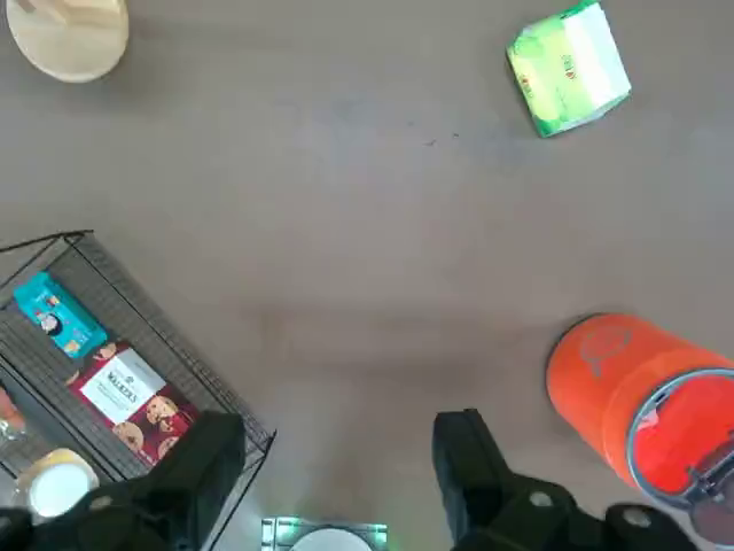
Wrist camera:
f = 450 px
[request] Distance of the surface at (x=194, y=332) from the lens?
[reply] 0.649 m
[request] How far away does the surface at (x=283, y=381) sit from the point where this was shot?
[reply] 0.662 m
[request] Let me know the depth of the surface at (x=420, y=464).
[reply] 0.684 m
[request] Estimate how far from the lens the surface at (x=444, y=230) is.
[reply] 0.625 m
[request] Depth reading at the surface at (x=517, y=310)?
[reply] 0.644 m
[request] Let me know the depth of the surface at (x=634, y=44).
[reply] 0.585 m
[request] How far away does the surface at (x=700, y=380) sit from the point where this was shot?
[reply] 0.512 m
